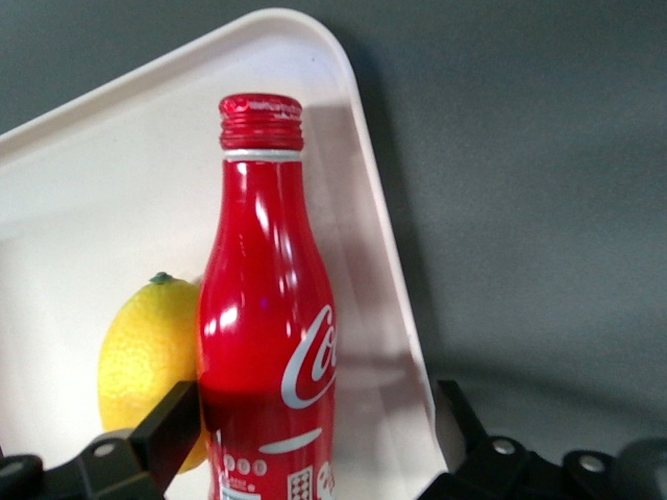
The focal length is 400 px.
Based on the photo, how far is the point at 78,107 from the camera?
20.1cm

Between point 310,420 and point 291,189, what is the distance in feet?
0.26

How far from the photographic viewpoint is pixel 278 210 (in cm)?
13.1

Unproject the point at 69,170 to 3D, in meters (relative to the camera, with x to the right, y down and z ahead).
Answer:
(-0.146, -0.044, 0.216)

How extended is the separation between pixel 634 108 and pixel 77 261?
268 mm

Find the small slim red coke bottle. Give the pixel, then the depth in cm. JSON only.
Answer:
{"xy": [266, 343], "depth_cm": 12.7}

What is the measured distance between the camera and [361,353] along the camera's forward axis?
179 millimetres

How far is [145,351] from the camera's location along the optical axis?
0.15 metres

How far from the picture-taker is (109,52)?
197mm

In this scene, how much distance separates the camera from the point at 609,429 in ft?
0.50

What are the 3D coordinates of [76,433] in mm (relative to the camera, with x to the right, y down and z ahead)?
(-163, 114, 248)

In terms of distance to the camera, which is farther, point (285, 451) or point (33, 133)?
point (33, 133)

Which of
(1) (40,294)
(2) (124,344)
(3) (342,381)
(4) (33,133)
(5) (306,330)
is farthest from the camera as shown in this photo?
(1) (40,294)

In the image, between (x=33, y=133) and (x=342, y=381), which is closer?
(x=342, y=381)

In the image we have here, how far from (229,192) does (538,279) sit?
0.12 meters

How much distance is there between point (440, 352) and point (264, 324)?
0.08 meters

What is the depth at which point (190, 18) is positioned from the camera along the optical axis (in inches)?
7.08

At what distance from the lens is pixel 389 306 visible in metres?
0.17
